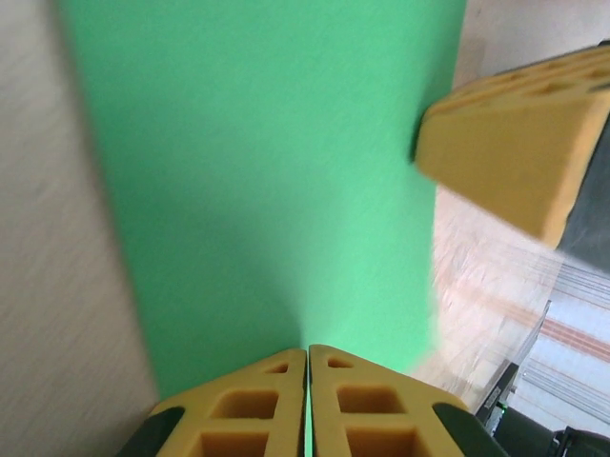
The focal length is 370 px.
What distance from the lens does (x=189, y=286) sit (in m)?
0.063

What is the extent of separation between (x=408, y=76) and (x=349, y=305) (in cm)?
6.3

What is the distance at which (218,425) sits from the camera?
0.193 feet

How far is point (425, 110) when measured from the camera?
0.327 feet

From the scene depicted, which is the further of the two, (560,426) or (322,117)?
(560,426)

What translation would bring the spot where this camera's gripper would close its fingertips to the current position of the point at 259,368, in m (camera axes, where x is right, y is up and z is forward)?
(-0.010, 0.004, -0.016)

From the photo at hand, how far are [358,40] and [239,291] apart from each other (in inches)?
2.16

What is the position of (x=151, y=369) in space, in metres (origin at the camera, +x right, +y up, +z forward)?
(-0.025, -0.024, 0.063)

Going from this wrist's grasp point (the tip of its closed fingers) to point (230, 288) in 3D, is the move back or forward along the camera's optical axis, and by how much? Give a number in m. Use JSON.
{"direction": "back", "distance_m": 0.023}

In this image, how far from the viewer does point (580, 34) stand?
0.189m

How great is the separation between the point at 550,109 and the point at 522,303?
14.10 inches

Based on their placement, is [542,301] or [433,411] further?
[542,301]

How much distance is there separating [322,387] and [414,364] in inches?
4.71

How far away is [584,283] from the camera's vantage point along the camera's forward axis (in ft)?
1.962

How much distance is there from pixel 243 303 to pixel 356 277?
41 mm

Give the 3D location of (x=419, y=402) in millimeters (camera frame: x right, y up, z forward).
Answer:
(20, -30, 64)

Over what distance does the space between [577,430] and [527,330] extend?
5.51 inches

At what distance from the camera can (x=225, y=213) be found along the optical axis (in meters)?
0.064

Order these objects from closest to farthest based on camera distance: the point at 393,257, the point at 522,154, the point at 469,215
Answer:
the point at 522,154 → the point at 393,257 → the point at 469,215

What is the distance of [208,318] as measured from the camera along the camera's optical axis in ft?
0.226

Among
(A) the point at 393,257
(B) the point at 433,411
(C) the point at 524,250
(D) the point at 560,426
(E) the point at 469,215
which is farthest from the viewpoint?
(D) the point at 560,426

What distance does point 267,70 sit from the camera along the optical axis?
0.198 feet

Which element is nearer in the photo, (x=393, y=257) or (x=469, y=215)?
(x=393, y=257)

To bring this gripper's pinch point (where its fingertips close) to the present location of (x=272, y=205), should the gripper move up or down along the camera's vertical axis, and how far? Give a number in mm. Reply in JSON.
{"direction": "up", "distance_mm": 38}

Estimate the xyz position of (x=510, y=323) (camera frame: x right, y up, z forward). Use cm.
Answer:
(20.4, -9.5, 35.8)

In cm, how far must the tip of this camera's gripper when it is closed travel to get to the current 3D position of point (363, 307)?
3.0

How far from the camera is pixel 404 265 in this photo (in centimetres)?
12.6
